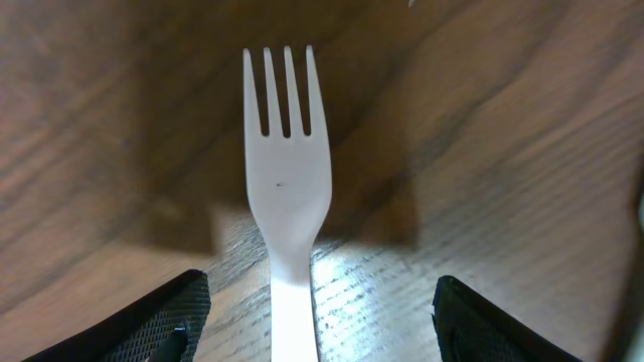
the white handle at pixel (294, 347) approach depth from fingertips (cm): 0.7
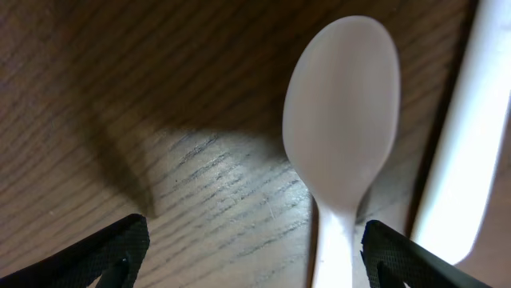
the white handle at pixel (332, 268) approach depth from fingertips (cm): 0.6
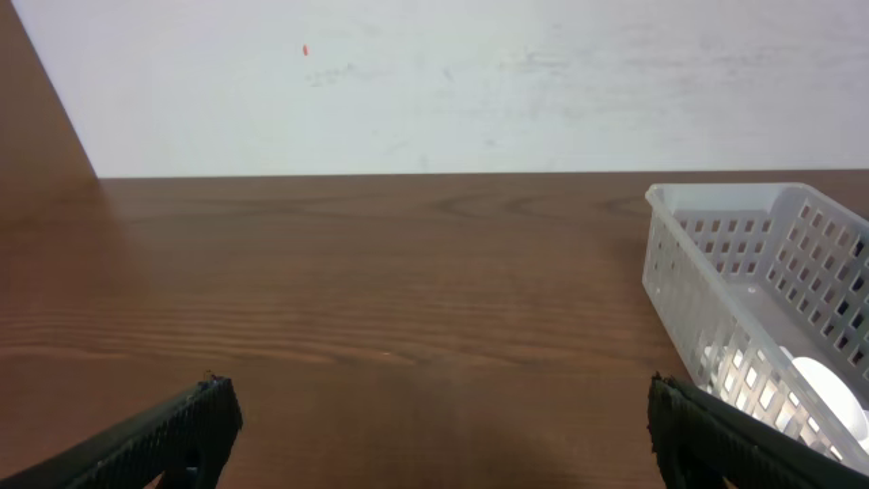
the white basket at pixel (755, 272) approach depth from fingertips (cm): 26.4
